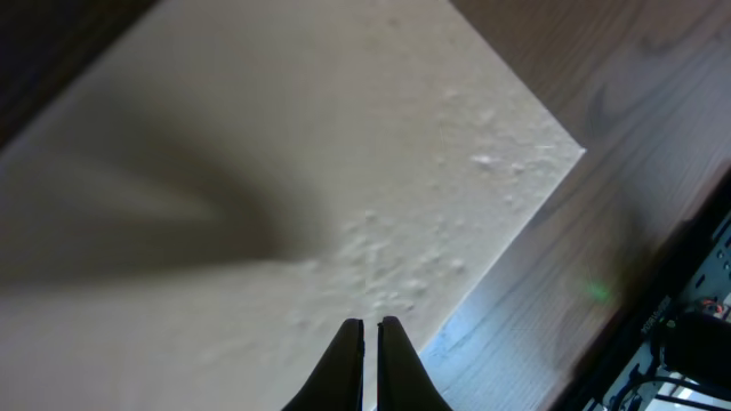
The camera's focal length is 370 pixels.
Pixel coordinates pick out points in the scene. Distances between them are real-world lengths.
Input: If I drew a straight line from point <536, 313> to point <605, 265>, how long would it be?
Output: 8.7 centimetres
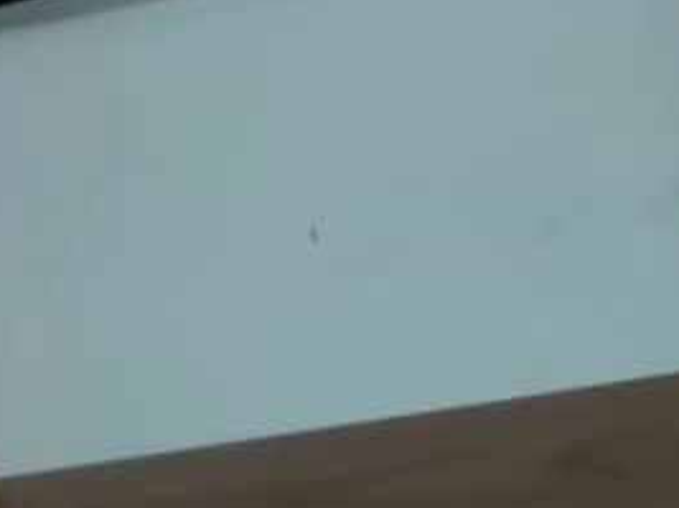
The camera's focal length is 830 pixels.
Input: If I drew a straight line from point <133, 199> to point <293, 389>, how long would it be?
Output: 19.7 centimetres
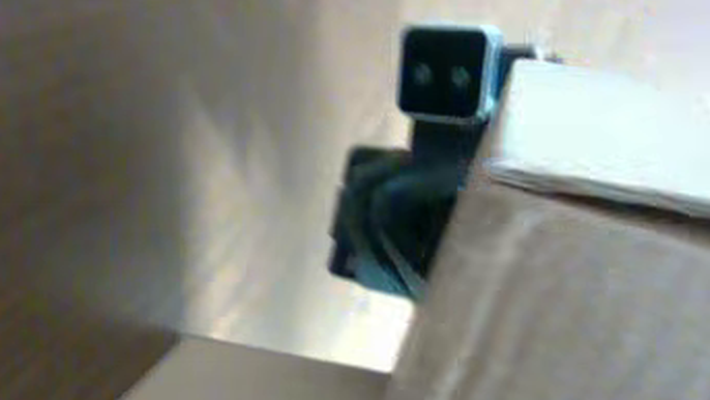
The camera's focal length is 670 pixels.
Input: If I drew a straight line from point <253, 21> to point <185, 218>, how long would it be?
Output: 12.0 centimetres
